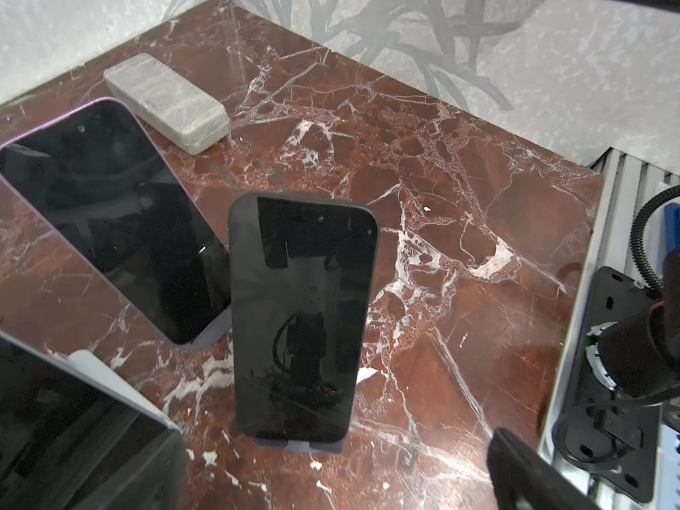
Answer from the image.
Determine the axial distance between the fingertips and the dark phone located at column 303, row 244. ~3.0 inches
Determine the axial distance between the fingertips and the purple-edged phone located at column 88, row 169. ~4.5 inches
Give the lateral move that would center the gripper on the purple-edged phone located at column 88, row 169. 5.5 inches to the left
Give me the in-plane correction for aiming the gripper at the dark phone located at column 303, row 244. 0.6 inches to the left / 1.3 inches up
How big a vertical shift, in the gripper frame, aims the gripper at the purple-edged phone located at column 88, row 169? 2.3 inches up
